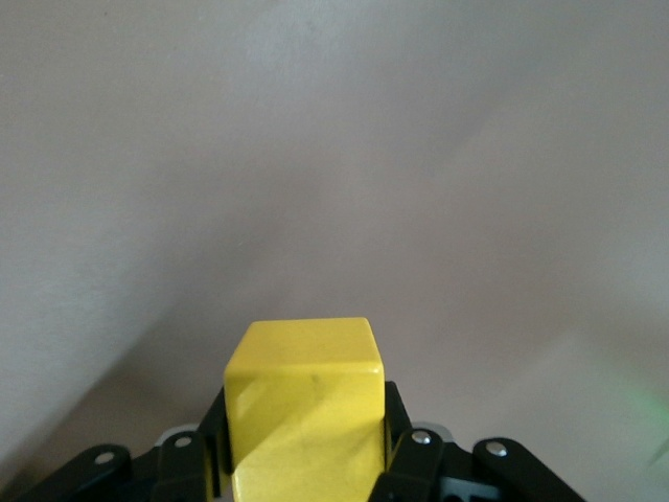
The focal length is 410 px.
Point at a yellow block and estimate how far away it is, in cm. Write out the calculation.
Location: (303, 379)
Endpoints: (227, 409), (383, 409)
Size in pixels = 383 - 227 = 156 px
Real size ~ 5.1 cm
Distance from the camera = focal length * real size / size in pixels = 410 * 5.1 / 156 = 13.4 cm
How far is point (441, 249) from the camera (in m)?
0.36
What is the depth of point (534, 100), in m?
0.33
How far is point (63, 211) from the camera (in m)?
0.29
